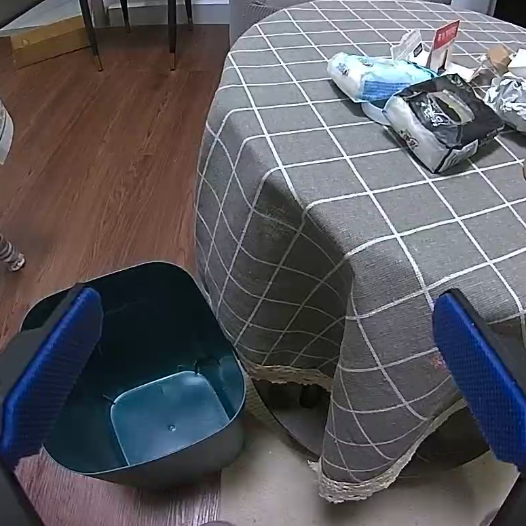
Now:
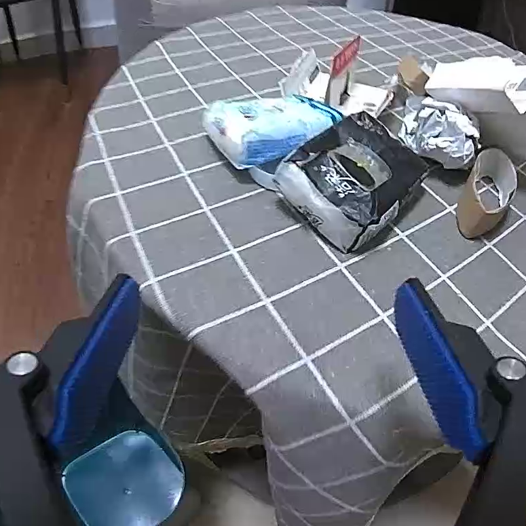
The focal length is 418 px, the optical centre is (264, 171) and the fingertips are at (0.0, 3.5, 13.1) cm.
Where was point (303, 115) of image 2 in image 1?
[409, 70]
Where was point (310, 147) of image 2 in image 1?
[414, 88]
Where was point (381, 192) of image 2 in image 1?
[466, 128]
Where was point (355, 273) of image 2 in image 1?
[440, 187]
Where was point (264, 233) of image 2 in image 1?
[371, 150]
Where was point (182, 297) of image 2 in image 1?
[304, 180]
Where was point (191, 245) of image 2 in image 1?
[313, 149]
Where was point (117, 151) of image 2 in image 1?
[254, 80]
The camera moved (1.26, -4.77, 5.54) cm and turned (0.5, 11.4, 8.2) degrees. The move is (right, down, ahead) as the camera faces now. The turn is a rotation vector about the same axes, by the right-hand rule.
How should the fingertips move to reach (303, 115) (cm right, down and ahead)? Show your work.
Match in image 1: (409, 70)
Lens distortion: too large to triangulate
Depth by eye ≈ 23.9 cm
Right of the camera = (x - centre x) · depth / focal length = (303 - 264) · 23.9 / 418 = 2.2 cm
Down from the camera = (y - centre y) · depth / focal length = (115 - 171) · 23.9 / 418 = -3.2 cm
From the fingertips = (right, down, depth) - fingertips = (2.2, -3.2, 23.9) - (0.0, 3.5, 13.1) = (2.2, -6.7, 10.8) cm
Is that point where the fingertips would close? no
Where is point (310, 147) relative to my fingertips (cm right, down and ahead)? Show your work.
Match in image 1: (414, 88)
Lens distortion: too large to triangulate
Depth by eye ≈ 20.8 cm
Right of the camera = (x - centre x) · depth / focal length = (310 - 264) · 20.8 / 418 = 2.3 cm
Down from the camera = (y - centre y) · depth / focal length = (147 - 171) · 20.8 / 418 = -1.2 cm
From the fingertips = (right, down, depth) - fingertips = (2.3, -1.2, 20.8) - (0.0, 3.5, 13.1) = (2.3, -4.7, 7.7) cm
Is that point where the fingertips would close? no
